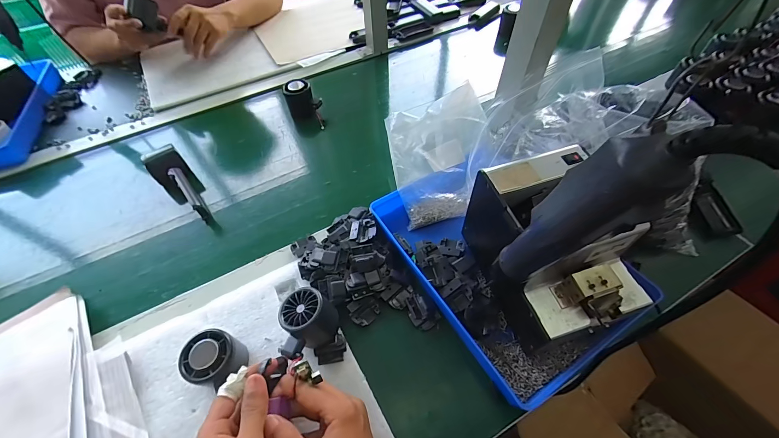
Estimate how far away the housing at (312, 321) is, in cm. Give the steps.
Endpoints: (287, 296), (333, 341)
Real size ≈ 7.7 cm
Size in the image = sqrt((333 - 287)^2 + (341 - 296)^2) = 64 px
Focal length ≈ 330 px
Depth = focal length * real size / size in the image = 330 * 7.7 / 64 = 39.7 cm
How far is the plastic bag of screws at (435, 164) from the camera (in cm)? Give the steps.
Endpoints: (427, 103), (459, 216)
Real size ≈ 18.6 cm
Size in the image = sqrt((459 - 427)^2 + (216 - 103)^2) = 117 px
Depth = focal length * real size / size in the image = 330 * 18.6 / 117 = 52.5 cm
